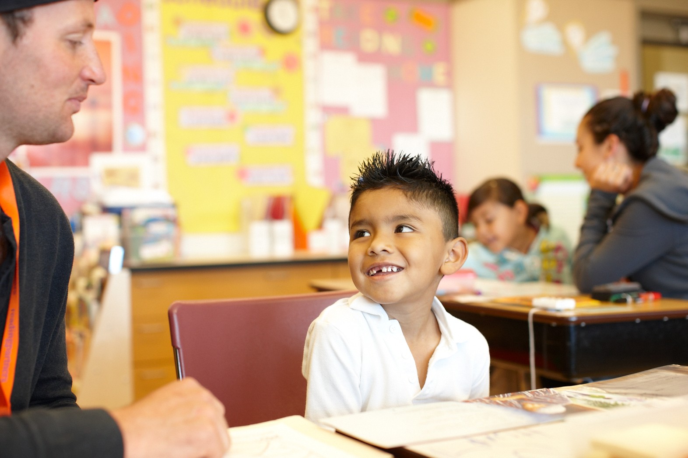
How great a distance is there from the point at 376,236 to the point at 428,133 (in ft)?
10.5

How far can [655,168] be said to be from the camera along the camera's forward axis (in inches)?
82.9

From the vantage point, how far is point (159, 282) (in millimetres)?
3203

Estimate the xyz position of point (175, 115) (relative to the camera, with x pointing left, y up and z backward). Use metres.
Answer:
(0.92, 0.62, -3.71)

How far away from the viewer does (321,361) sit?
3.63ft

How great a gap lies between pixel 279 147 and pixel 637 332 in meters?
2.67

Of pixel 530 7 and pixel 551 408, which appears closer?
pixel 551 408

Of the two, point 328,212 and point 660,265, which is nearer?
point 660,265

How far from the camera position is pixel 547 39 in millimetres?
4020

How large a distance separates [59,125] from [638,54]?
14.0ft

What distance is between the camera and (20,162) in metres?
3.37

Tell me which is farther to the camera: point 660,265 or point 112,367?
point 112,367

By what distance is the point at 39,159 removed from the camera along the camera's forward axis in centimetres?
343

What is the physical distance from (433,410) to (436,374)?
1.14 feet

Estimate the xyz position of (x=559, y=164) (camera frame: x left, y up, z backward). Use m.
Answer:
(-1.29, 0.39, -4.07)

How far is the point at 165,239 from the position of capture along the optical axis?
132 inches

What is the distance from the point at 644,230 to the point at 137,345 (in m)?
2.25

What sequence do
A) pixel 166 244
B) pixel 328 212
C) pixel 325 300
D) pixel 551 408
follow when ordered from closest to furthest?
pixel 551 408 < pixel 325 300 < pixel 166 244 < pixel 328 212

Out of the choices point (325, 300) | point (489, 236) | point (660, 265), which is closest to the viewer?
point (325, 300)

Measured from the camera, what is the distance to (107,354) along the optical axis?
305 cm

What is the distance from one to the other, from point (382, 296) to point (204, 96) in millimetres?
2857

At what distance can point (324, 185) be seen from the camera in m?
4.07

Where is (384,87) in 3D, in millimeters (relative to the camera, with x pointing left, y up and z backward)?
(-252, 875, -4191)
